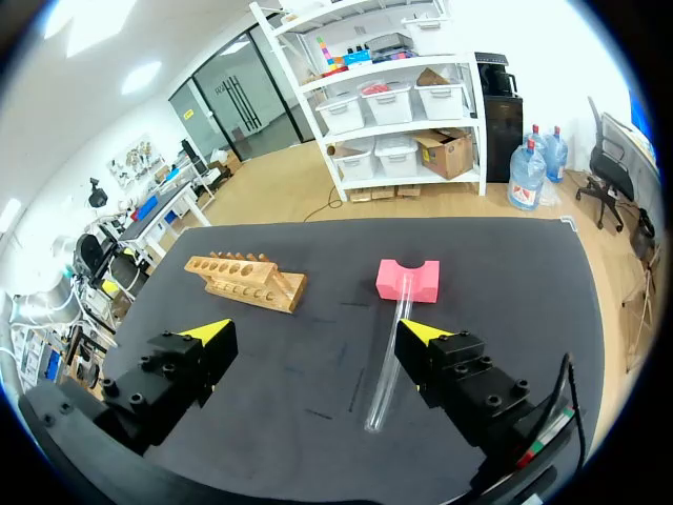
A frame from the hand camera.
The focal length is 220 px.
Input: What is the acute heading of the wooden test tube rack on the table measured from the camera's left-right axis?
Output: 14°.
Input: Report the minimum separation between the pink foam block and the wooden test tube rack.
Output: 12.4 cm.
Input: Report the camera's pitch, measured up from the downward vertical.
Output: 46°.
